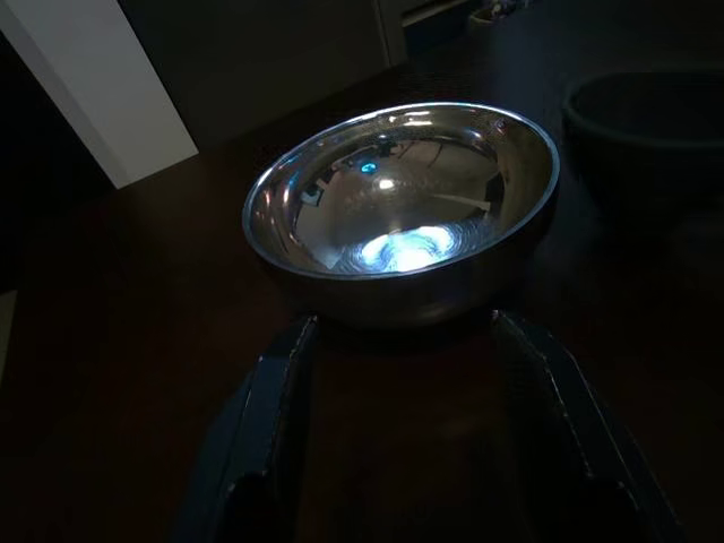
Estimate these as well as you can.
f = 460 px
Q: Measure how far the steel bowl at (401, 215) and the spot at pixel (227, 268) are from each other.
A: About 13.0 cm.
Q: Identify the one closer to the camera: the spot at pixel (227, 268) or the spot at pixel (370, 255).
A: The spot at pixel (370, 255).
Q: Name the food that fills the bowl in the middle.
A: None; that bowl is empty.
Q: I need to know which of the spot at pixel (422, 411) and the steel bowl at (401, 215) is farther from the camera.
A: The steel bowl at (401, 215).
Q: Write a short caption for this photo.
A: A shiny metal bowl sits between the tips of a gripper on a dark surface.
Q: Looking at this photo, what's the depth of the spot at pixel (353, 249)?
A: About 28.2 cm.
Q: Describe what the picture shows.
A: In a dimly lit scene, two dark gripper fingers reach toward a reflective metal bowl on a dark brown surface, with another dark, bowl-like container to the right.
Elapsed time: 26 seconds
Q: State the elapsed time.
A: 26 seconds
